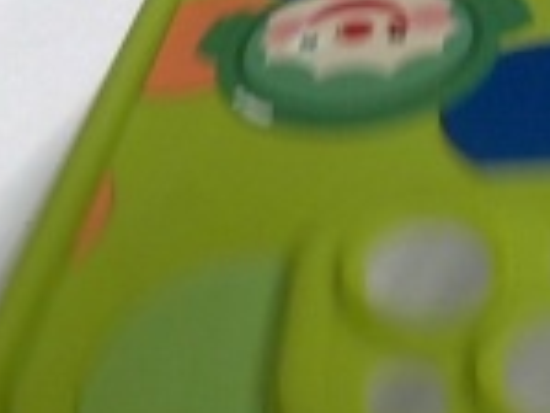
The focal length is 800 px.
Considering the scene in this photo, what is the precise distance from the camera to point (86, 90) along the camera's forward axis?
0.24 metres

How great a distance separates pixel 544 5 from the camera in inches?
5.25

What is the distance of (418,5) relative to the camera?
14.1cm

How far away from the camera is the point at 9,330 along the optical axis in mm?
102

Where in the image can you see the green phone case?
(359,274)

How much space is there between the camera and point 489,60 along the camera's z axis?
12.7 centimetres

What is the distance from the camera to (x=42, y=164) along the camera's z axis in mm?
224

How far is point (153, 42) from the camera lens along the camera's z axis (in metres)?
0.15

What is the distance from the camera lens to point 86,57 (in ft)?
0.80
